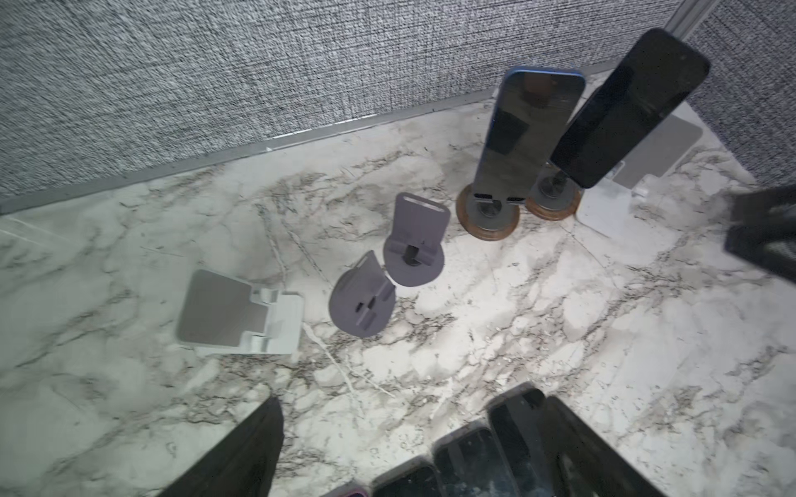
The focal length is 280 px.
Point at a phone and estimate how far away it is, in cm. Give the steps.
Position in the image: (661, 69)
Endpoints: (600, 87), (652, 130)
Size in the image = √((652 - 600)² + (130 - 87)²) = 67 px
Physical size ≈ 6.9 cm
Distance = focal length × physical size / size in the image = 280 × 6.9 / 67 = 28.8 cm
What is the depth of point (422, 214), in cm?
28.8
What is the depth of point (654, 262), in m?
0.397
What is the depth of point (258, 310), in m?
0.307
